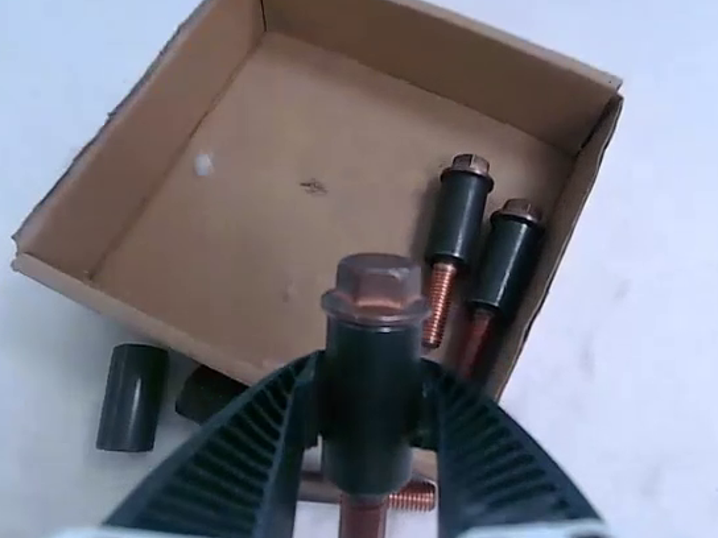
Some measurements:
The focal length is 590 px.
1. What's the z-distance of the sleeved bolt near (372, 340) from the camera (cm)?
Estimated at 12 centimeters.
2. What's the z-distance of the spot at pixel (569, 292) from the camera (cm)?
Estimated at 23 centimeters.
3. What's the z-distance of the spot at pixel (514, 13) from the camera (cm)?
Estimated at 30 centimeters.
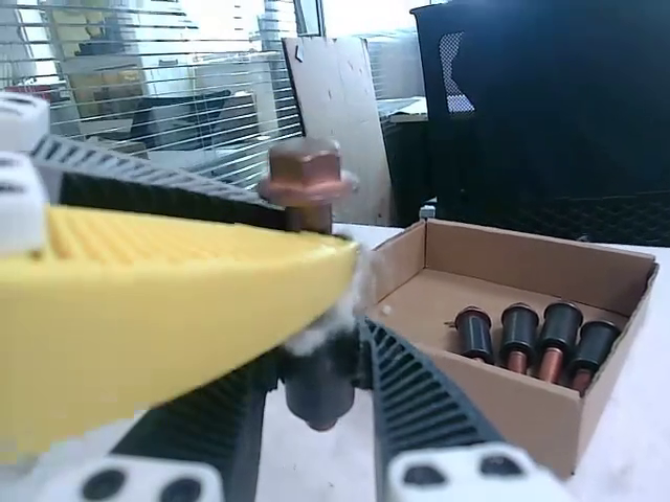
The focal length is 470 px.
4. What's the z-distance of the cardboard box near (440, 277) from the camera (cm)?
Estimated at 38 centimeters.
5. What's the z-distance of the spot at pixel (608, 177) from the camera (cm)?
Estimated at 66 centimeters.
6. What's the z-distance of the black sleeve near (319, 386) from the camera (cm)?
Estimated at 12 centimeters.
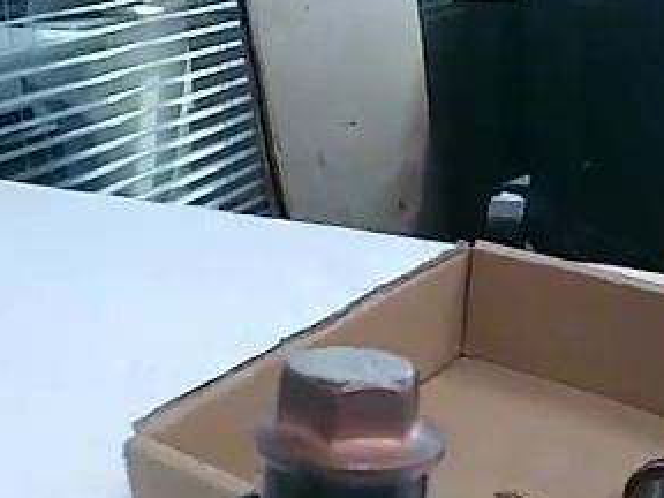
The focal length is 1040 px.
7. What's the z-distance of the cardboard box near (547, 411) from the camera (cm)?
Estimated at 36 centimeters.
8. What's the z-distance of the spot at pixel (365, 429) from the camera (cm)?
Estimated at 11 centimeters.
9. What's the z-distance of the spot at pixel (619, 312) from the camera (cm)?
Estimated at 35 centimeters.
